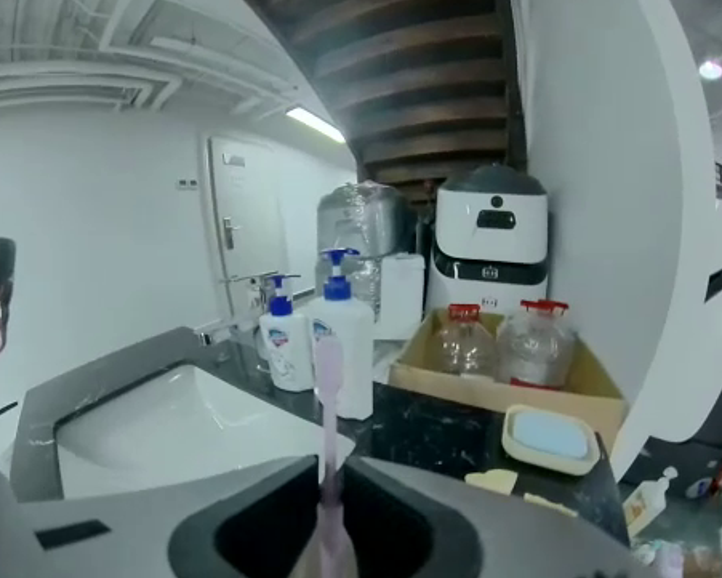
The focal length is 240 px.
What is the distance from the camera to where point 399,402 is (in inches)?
11.81

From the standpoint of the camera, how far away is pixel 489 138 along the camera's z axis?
66.62 inches

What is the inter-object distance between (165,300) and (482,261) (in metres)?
2.377

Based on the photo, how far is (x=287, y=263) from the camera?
10.358ft

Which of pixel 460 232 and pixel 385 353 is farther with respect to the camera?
pixel 460 232

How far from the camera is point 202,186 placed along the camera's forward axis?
2.051 m

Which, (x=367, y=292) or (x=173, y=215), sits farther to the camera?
(x=173, y=215)

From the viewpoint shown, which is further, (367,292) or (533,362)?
(367,292)

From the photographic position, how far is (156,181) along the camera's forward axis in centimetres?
164.6

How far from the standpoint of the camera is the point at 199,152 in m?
1.985

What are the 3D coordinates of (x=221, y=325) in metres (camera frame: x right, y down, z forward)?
(-0.199, 0.048, 0.309)

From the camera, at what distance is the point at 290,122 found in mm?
3023

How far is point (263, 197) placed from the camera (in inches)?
108.13

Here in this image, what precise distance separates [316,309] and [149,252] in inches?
87.80

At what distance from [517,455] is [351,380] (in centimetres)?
19.7

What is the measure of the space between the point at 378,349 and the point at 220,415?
780 millimetres

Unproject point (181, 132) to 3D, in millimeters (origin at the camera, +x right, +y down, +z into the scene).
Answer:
(-1614, -1571, 1795)
